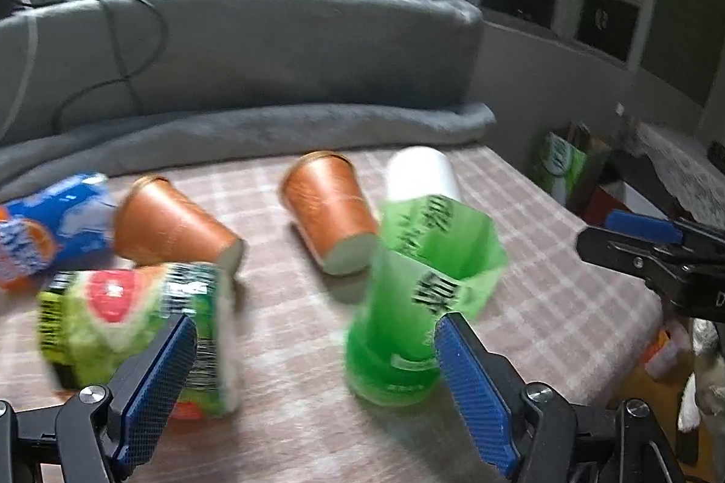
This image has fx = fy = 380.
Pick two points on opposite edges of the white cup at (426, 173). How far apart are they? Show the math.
Physical size ≈ 6.2 cm
Edges: (385, 174), (453, 173)
Apparent size = sqrt((453 - 385)^2 + (174 - 173)^2) = 68 px
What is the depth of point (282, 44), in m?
0.410
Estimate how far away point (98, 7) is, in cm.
30.2
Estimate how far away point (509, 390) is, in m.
0.074
